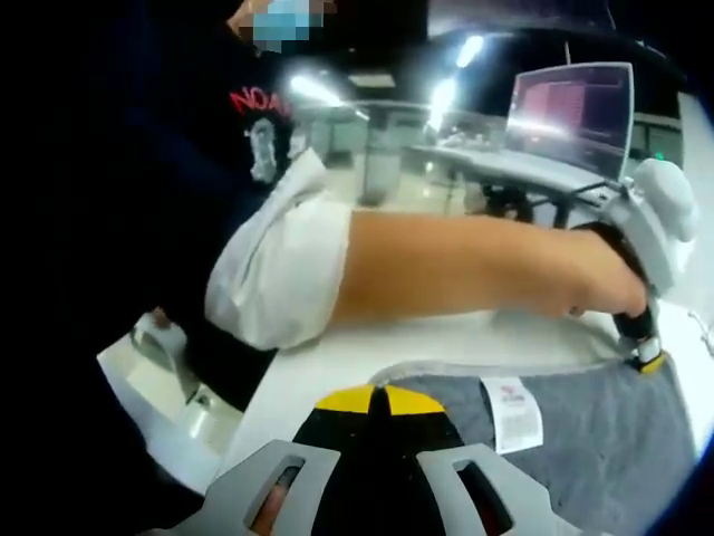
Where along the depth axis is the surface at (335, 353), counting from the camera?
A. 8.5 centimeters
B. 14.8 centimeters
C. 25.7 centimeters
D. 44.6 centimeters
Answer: B
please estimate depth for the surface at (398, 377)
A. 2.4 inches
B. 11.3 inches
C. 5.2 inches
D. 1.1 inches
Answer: C
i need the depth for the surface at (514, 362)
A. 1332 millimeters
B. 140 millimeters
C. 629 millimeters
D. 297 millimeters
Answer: B
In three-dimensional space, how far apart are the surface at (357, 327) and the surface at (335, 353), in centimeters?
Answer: 2.9 centimeters.
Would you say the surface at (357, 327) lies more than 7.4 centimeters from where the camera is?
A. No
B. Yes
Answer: B
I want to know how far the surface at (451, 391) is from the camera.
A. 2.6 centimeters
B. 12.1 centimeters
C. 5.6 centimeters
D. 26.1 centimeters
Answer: B
